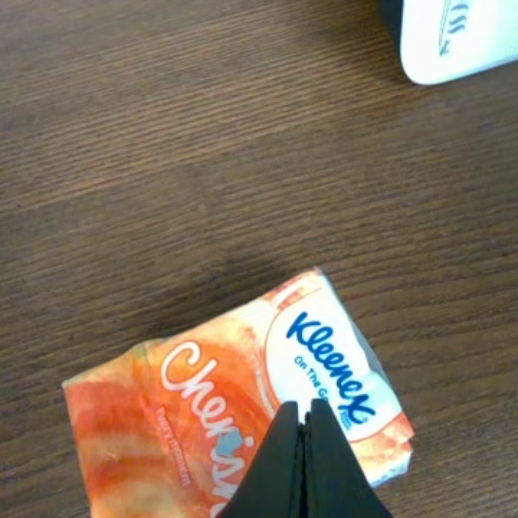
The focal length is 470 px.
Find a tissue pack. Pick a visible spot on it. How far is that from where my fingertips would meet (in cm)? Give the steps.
Where the fingertips would meet: at (304, 425), depth ≈ 9.5 cm
Tissue pack: at (225, 403), depth ≈ 11.1 cm
Forward = object depth − fingertip depth = 11.1 − 9.5 = 1.6 cm
Right of the fingertips ≈ -1.9 cm
Down from the fingertips ≈ 0.1 cm
Straight-line distance = √(forward² + right² + down²) = √(1.6² + (-1.9)² + 0.1²) = 2.5 cm
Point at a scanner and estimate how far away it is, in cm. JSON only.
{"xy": [502, 29], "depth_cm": 15.5}
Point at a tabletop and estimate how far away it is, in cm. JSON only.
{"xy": [64, 171], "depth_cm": 16.7}
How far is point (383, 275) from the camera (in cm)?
14.8
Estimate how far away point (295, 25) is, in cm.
18.3
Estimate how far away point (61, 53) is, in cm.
18.5
